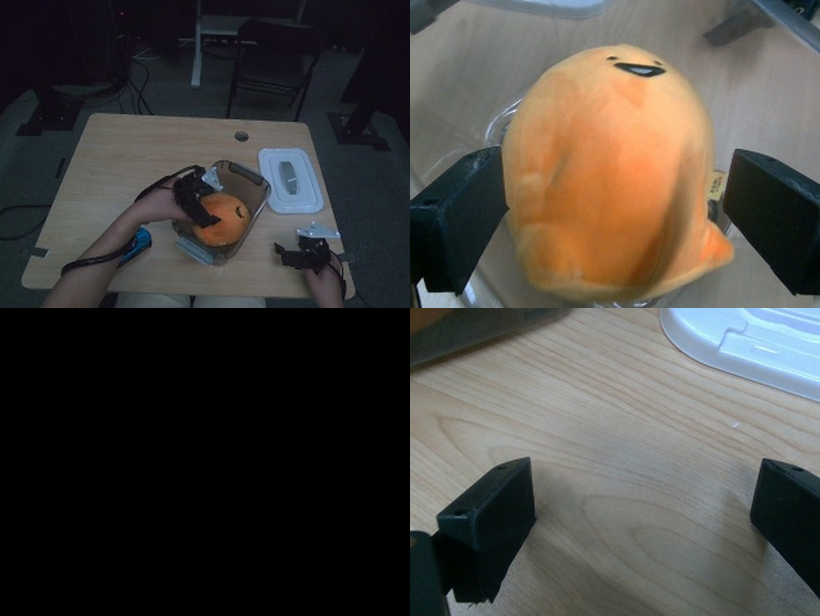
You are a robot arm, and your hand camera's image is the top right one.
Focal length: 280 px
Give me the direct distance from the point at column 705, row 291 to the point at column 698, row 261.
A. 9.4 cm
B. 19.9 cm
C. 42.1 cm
A
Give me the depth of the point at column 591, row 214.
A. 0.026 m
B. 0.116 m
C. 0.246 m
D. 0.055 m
B
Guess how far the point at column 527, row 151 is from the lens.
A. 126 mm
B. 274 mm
A
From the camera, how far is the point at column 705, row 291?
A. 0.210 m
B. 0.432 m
A
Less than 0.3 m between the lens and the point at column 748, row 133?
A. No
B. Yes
B
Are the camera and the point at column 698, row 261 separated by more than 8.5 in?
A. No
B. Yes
A
